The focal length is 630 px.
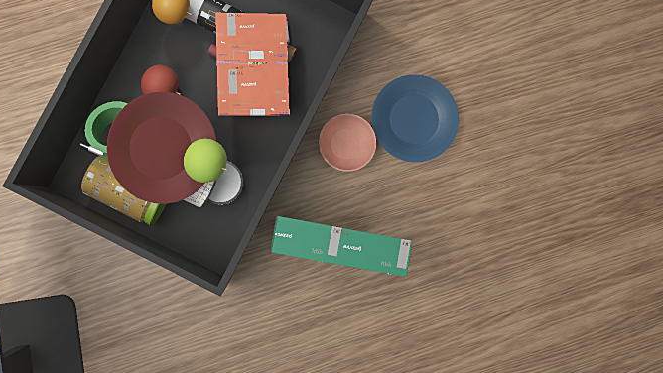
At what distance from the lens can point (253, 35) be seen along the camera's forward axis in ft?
3.771

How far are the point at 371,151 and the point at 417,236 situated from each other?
19.2 centimetres

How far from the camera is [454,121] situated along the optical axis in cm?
124.9

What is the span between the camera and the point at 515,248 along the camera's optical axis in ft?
4.144

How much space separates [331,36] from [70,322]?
0.741 metres

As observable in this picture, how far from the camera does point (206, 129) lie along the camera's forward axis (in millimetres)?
1094

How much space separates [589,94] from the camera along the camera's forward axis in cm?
129.2

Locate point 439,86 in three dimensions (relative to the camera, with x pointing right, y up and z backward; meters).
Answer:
(0.211, 0.197, -1.249)

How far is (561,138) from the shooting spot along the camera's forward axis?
4.207 feet

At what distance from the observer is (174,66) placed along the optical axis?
3.973 ft

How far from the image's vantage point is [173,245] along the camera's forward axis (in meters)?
1.196

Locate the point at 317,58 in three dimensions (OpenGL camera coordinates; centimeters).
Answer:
(-2.9, 25.3, -123.9)

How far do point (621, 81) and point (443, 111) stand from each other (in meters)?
0.376

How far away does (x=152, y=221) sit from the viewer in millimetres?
1138

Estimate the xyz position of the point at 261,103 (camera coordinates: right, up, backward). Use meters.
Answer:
(-0.128, 0.151, -1.144)
